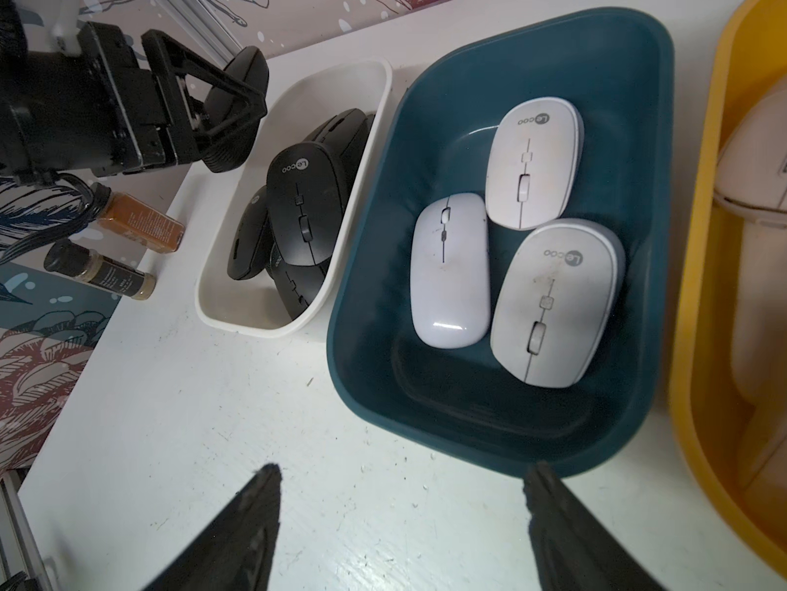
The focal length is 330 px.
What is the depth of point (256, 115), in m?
0.251
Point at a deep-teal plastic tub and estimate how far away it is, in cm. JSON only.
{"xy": [594, 58], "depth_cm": 20.2}
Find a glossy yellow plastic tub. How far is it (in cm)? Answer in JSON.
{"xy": [778, 33], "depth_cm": 16.3}
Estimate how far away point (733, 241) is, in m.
0.163
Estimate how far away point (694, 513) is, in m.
0.150
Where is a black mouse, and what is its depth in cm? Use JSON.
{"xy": [299, 281], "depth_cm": 25.9}
